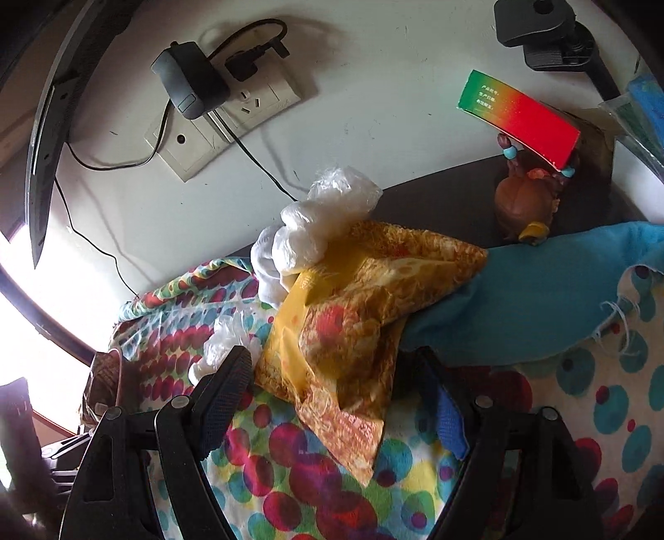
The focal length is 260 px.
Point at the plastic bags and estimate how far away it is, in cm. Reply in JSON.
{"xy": [319, 224], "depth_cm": 13.1}
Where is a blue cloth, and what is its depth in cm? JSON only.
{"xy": [539, 290], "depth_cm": 10.7}
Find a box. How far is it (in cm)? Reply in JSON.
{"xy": [518, 121], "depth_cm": 9.1}
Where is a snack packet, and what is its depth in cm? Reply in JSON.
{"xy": [353, 315], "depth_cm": 10.0}
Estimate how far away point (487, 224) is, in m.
0.158
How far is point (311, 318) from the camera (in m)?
0.116
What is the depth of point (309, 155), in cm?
23.2
